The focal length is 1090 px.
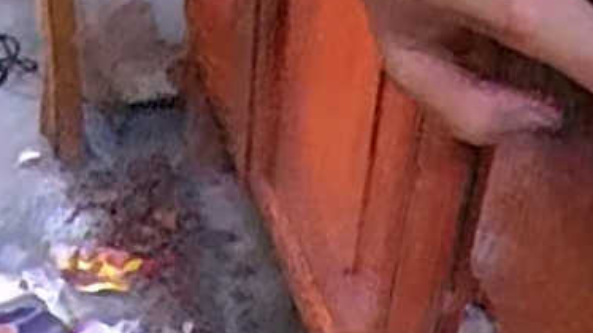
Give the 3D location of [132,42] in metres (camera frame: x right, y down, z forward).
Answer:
(-0.157, -0.119, 1.036)

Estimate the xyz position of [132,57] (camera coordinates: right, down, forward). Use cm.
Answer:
(-15.7, -10.4, 104.0)

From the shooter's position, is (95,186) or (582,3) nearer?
(582,3)

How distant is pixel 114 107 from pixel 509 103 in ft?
2.520

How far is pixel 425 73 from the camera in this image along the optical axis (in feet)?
1.187

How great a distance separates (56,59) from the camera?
3.519 feet

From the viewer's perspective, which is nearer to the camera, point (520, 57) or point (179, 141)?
point (520, 57)

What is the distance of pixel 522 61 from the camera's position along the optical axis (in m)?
0.322

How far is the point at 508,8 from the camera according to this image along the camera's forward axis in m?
0.301

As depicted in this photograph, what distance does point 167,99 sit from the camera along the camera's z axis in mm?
1061

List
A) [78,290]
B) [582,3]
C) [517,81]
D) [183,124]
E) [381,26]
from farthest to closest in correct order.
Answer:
[183,124]
[78,290]
[381,26]
[517,81]
[582,3]

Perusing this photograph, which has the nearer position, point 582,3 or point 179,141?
point 582,3

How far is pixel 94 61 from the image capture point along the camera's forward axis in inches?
41.35

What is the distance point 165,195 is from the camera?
1066mm

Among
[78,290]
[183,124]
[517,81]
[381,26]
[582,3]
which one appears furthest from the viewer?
[183,124]

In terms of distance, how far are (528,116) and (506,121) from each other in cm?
1.1

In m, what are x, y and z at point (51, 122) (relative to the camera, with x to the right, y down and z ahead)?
(-0.250, -0.044, 1.103)

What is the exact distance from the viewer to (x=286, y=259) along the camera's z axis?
688 mm

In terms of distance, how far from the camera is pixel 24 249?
1001 mm

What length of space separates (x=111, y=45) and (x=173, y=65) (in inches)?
2.45

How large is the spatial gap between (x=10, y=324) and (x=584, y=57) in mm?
616

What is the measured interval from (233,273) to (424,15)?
2.228ft

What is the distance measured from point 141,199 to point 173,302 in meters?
0.163
